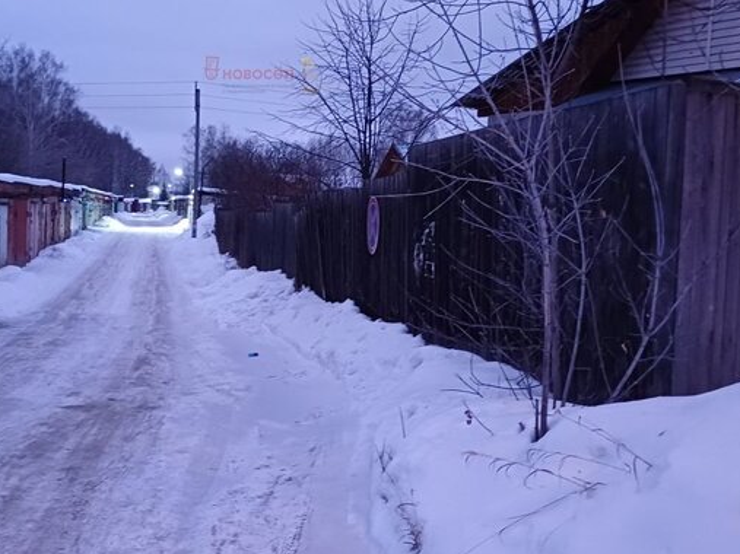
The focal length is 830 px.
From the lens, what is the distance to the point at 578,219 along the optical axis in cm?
542

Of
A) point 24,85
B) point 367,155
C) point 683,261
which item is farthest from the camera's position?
point 24,85

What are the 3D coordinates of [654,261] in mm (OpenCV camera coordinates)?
(1824, -121, 5829)

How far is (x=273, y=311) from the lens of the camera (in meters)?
16.0

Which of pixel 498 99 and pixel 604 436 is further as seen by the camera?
pixel 498 99

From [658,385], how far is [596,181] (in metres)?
1.51

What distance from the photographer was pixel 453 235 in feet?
28.9

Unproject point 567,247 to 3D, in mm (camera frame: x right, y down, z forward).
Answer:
(1511, -254, 6870)

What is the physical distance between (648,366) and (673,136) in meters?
1.55

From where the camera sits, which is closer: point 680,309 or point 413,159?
point 680,309

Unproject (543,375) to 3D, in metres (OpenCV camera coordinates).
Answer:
(1.01, 0.58, 5.30)

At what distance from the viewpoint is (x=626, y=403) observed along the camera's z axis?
5.49 m

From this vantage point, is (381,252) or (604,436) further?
(381,252)

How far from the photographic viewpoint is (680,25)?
37.6 feet

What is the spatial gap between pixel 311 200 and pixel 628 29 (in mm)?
6487

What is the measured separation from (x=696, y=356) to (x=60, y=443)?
4967 millimetres

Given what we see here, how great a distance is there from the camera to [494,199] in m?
8.00

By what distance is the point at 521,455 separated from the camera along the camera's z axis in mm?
5235

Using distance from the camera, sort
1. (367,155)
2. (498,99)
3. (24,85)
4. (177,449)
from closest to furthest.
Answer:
1. (177,449)
2. (498,99)
3. (367,155)
4. (24,85)

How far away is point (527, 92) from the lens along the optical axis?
207 inches

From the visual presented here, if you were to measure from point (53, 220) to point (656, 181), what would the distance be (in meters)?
35.1

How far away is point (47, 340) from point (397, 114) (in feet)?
22.0

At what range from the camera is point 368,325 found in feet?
37.3
